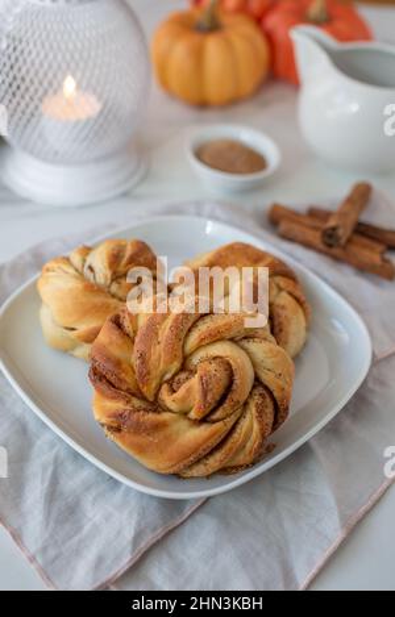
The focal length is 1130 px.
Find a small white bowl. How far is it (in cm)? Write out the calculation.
Location: (233, 178)
Edge pixels: (187, 151), (279, 162)
Apparent size = √((279 - 187)² + (162 - 151)²) = 93 px
Actual size ≈ 6.4 cm
Depth = focal length × actual size / apparent size = 1130 × 6.4 / 93 = 77.8 cm
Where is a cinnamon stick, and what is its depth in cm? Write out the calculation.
Location: (320, 225)
Edge pixels: (271, 208), (386, 249)
Apparent size = √((386 - 271)² + (249 - 208)²) = 122 px
Actual size ≈ 7.9 cm
Depth = focal length × actual size / apparent size = 1130 × 7.9 / 122 = 73.2 cm
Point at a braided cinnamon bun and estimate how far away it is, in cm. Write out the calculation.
Location: (190, 390)
Edge pixels: (90, 374), (287, 408)
Apparent size = √((287 - 90)² + (408 - 374)²) = 200 px
Actual size ≈ 10.0 cm
Depth = focal length × actual size / apparent size = 1130 × 10.0 / 200 = 56.5 cm
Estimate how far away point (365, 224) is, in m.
0.73
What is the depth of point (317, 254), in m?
0.71
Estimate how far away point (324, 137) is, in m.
0.76
